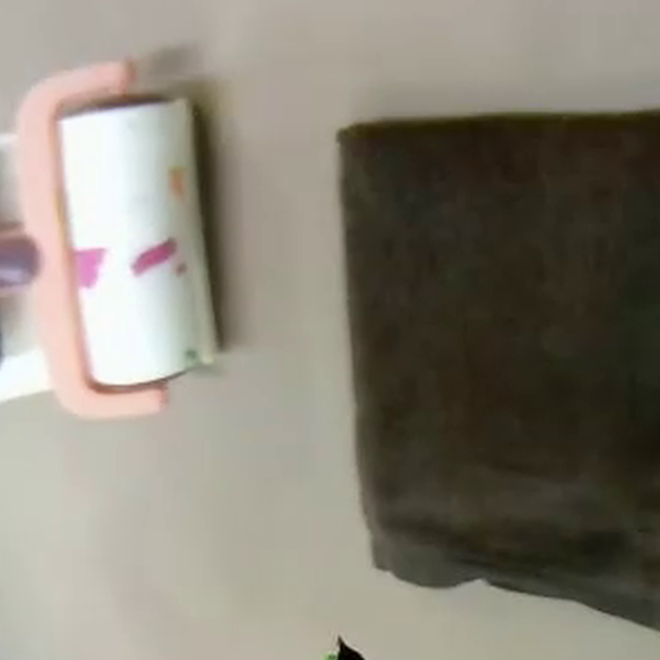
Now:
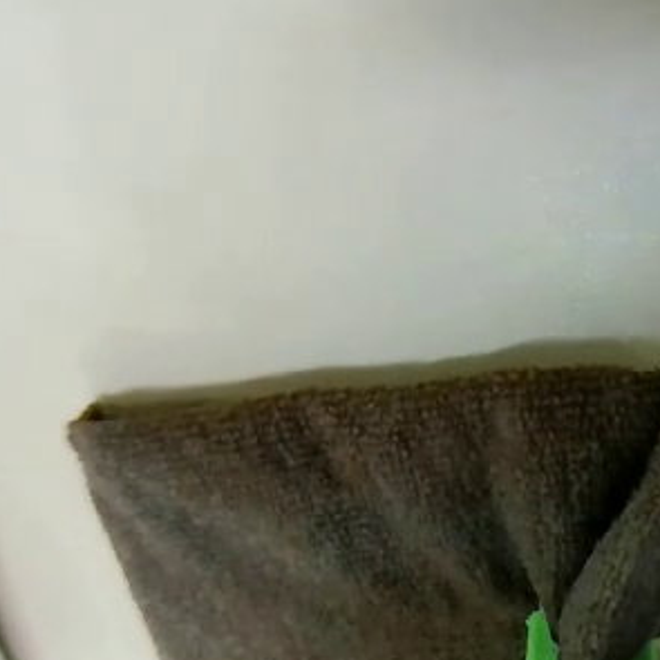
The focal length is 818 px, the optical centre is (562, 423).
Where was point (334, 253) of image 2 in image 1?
[563, 32]
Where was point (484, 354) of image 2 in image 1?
[646, 105]
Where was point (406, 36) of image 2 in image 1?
out of view
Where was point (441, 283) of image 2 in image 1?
[628, 58]
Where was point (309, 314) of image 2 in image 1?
[539, 68]
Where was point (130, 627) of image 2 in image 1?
[339, 295]
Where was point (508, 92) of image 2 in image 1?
out of view
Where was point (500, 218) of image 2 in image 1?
out of view
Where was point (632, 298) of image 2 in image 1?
out of view
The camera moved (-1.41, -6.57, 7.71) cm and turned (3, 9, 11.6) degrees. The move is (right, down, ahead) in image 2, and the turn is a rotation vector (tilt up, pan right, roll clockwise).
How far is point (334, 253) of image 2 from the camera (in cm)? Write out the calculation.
In image 1: (563, 32)
Lens distortion: too large to triangulate
Depth by eye ≈ 14.5 cm
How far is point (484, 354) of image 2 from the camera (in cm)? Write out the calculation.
In image 1: (646, 105)
Lens distortion: too large to triangulate
Depth by eye ≈ 14.7 cm
